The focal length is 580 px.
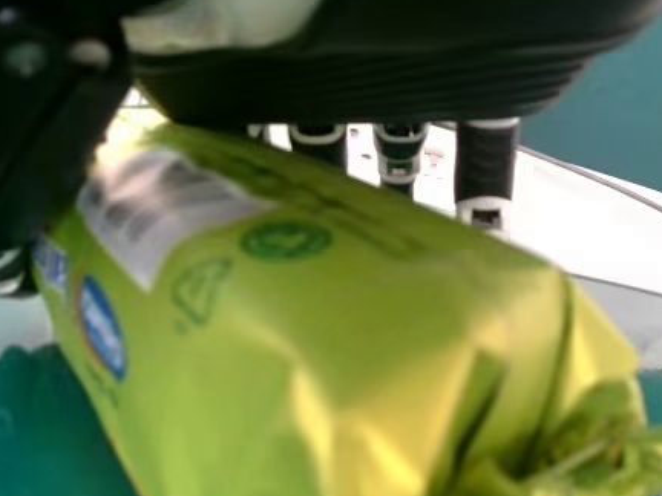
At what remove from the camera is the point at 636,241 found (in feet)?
1.609

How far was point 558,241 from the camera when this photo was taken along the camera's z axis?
468 mm

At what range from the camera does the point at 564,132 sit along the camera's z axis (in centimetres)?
54.3

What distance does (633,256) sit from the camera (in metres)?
0.483

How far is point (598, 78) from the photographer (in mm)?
535

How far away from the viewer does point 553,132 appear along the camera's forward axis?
0.541m

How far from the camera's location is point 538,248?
1.497ft
